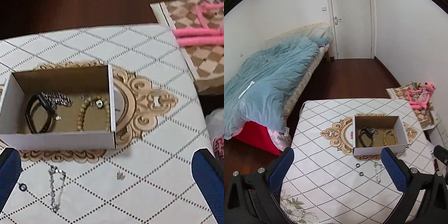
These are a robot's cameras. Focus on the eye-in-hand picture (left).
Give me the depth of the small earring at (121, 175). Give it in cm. 32.9 centimetres.
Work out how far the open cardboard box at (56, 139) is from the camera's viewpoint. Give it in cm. 30.7 centimetres.
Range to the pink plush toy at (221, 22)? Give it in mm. 735 millimetres.
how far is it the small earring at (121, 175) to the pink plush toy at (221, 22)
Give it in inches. 28.9 inches.
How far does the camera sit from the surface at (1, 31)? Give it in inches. 47.4 inches.
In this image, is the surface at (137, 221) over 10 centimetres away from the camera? Yes.
